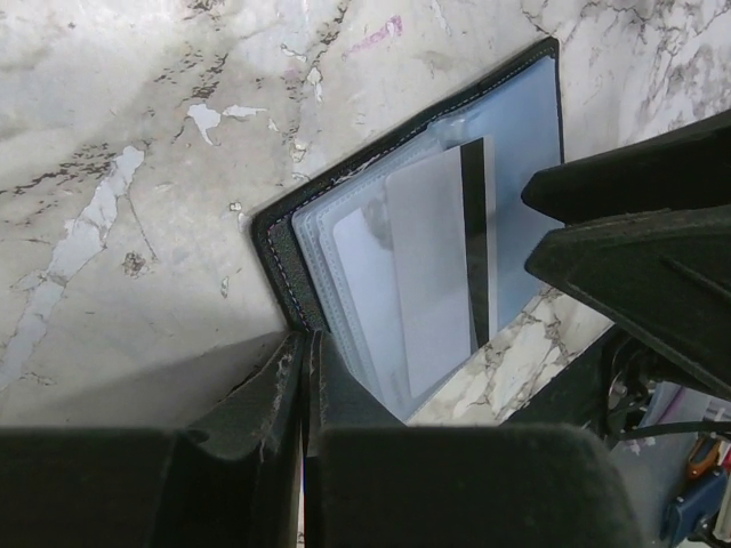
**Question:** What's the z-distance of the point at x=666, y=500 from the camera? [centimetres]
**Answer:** roughly 62.8 cm

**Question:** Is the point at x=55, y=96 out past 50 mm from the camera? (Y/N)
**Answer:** Y

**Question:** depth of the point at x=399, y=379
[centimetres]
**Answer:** roughly 18.1 cm

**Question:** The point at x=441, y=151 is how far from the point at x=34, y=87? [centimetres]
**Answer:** roughly 12.2 cm

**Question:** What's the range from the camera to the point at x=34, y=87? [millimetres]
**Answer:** roughly 91 mm

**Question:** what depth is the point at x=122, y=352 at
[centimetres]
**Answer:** roughly 11.5 cm

